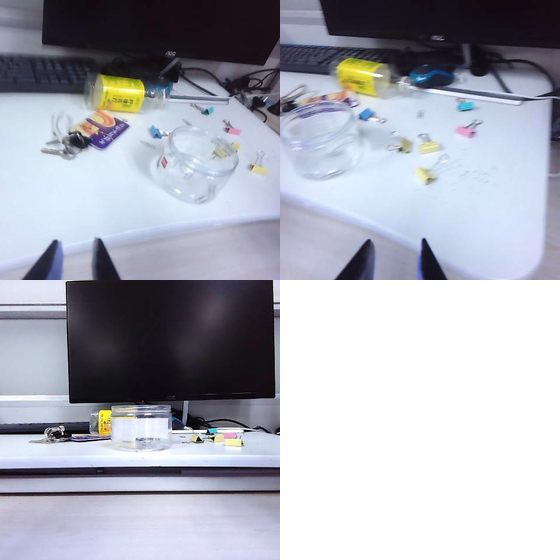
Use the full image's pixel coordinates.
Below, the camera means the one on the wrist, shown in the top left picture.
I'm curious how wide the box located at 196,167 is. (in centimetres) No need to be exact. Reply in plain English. In reality, the box located at 196,167 is 10 cm wide.
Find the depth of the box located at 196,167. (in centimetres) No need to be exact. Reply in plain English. The range from the camera to the box located at 196,167 is 35 cm.
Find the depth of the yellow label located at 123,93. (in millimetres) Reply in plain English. The yellow label located at 123,93 appears at a camera distance of 488 mm.
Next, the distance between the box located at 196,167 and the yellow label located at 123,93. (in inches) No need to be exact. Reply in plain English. Measured point to point, the box located at 196,167 and the yellow label located at 123,93 are 8 in apart.
